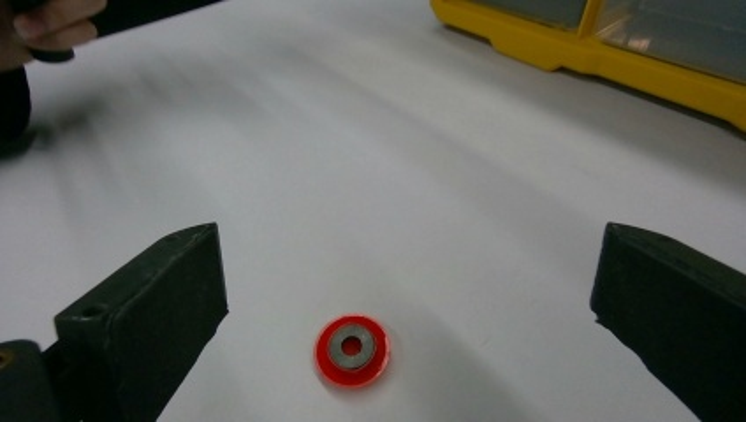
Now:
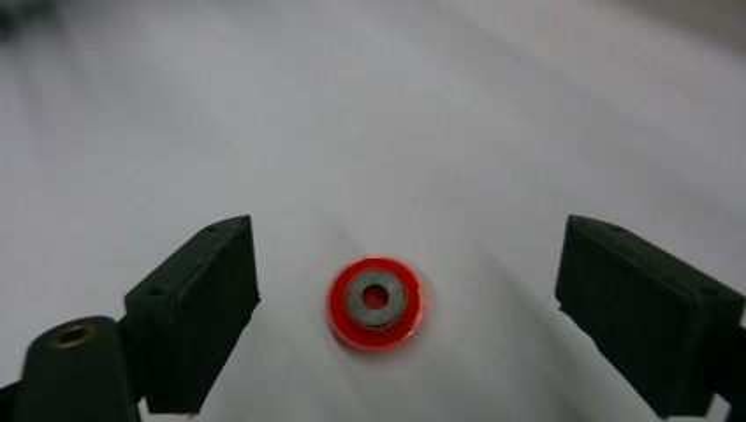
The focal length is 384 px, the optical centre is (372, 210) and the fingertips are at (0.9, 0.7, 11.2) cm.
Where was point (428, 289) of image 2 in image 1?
[393, 339]
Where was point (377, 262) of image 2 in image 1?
[353, 319]
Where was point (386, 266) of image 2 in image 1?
[360, 321]
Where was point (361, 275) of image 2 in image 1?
[341, 329]
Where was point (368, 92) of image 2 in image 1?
[344, 183]
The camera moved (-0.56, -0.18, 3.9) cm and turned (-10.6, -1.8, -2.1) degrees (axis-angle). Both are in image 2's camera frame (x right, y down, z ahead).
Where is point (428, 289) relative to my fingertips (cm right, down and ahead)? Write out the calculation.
In image 1: (393, 339)
Lens distortion: small
Corrected for the turn = (393, 339) rotated by (10.6, 1.8, 2.1) degrees = (401, 265)
Shift in x = 401 - 428 = -27 px
Pixels from centre = 401 - 372 = 29 px
Depth = (focal length * move right - pixels from centre * move ahead) / shift = (384 * (-0.56) - 29 * 3.9) / (-27) = (-215.04 - 113.1) / (-27) = -328.14 / (-27) = 12.2 cm
Right of the camera = (x - centre x) * depth / focal length = (428 - 372) * 12.2 / 384 = 1.8 cm
Down from the camera = (y - centre y) * depth / focal length = (289 - 210) * 12.2 / 384 = 2.5 cm
Offset = (right, down, depth) - fingertips = (1.8, 2.5, 12.2) - (0.9, 0.7, 11.2) = (0.9, 1.8, 1.0) cm
If I closed now, would that point be between the fingertips? no
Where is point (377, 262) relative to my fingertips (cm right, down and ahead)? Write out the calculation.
In image 1: (353, 319)
Lens distortion: small
Corrected for the turn = (353, 319) rotated by (10.6, 1.8, 2.1) degrees = (363, 245)
Shift in y = 245 - 262 = -17 px
Pixels from centre = 245 - 210 = 35 px
Depth = (focal length * move down - pixels from centre * move ahead) / shift = (384 * (-0.18) - 35 * 3.9) / (-17) = (-69.12 - 136.5) / (-17) = -205.62 / (-17) = 12.1 cm
Right of the camera = (x - centre x) * depth / focal length = (377 - 372) * 12.1 / 384 = 0.2 cm
Down from the camera = (y - centre y) * depth / focal length = (262 - 210) * 12.1 / 384 = 1.6 cm
Offset = (right, down, depth) - fingertips = (0.2, 1.6, 12.1) - (0.9, 0.7, 11.2) = (-0.7, 0.9, 0.9) cm
If I closed now, would that point be between the fingertips? maybe
